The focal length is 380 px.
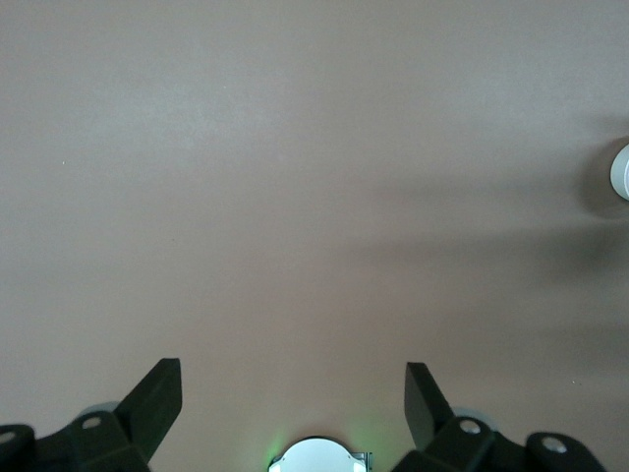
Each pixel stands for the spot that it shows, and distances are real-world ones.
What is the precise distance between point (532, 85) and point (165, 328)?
0.718 m

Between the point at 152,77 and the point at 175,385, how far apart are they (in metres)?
0.555

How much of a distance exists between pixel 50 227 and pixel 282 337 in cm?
42.8

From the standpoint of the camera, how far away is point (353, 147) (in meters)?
0.596

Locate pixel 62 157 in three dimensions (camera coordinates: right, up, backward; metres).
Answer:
(-0.404, 0.131, -0.598)

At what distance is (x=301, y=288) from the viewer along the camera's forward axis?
0.650 metres

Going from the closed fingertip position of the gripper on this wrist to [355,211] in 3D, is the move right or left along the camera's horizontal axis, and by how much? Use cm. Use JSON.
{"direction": "right", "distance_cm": 7.2}

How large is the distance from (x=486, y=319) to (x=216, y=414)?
0.521 meters

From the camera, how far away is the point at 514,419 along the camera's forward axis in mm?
712

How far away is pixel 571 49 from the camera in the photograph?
563mm

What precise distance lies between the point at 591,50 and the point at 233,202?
589 millimetres

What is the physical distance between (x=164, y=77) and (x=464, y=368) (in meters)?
0.699

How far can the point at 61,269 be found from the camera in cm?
64.1

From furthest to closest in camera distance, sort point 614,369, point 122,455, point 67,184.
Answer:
point 614,369 > point 67,184 > point 122,455

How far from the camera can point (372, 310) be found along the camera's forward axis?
66.0cm

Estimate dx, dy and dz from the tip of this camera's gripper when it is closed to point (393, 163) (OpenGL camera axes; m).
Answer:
(0.131, 0.183, -0.438)

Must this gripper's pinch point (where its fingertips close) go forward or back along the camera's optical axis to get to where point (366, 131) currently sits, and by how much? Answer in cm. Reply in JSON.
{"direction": "forward", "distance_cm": 42.6}

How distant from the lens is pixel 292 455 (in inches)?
28.09

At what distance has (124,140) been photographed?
59.2 cm

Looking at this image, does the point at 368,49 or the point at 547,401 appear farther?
the point at 547,401

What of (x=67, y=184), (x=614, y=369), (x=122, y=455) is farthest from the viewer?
(x=614, y=369)

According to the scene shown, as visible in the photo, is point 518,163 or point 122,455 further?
point 518,163

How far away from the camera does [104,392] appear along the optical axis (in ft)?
2.289

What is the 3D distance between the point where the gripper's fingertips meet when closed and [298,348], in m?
0.529

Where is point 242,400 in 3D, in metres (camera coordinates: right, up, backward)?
(-0.139, -0.297, -0.702)

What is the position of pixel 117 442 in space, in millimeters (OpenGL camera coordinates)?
(-52, -53, -99)

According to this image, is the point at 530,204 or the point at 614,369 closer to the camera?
the point at 530,204
